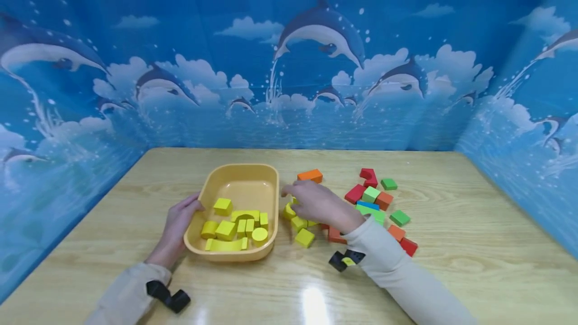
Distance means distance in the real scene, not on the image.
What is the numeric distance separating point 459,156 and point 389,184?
1.031 feet

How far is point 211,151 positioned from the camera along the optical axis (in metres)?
0.68

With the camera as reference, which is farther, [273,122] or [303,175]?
[273,122]

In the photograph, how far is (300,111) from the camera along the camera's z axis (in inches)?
22.95

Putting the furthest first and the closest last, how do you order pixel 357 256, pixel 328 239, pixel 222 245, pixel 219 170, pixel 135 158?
pixel 135 158, pixel 219 170, pixel 328 239, pixel 222 245, pixel 357 256

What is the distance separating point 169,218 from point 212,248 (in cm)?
9.9

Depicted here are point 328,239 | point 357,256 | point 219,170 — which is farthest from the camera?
point 219,170

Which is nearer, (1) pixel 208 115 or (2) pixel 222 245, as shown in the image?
(2) pixel 222 245

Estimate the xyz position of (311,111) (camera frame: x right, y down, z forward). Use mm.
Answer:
(60, -156, 584)

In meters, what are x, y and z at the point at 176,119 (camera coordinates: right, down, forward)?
(-0.326, -0.139, 0.615)

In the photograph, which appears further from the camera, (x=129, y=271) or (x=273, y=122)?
(x=273, y=122)

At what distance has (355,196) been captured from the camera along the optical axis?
0.51m

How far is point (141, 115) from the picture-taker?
585 mm

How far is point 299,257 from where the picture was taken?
0.41m

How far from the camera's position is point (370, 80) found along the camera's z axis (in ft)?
1.66

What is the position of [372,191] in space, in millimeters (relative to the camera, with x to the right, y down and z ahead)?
(196, 75, 504)

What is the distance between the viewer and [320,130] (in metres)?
0.63

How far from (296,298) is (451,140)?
0.67 m

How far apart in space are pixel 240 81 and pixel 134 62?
23.2 centimetres

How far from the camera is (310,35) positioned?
44.1 centimetres

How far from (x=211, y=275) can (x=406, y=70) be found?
0.63 m

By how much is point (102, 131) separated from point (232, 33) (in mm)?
405

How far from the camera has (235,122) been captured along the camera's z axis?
60.6 centimetres
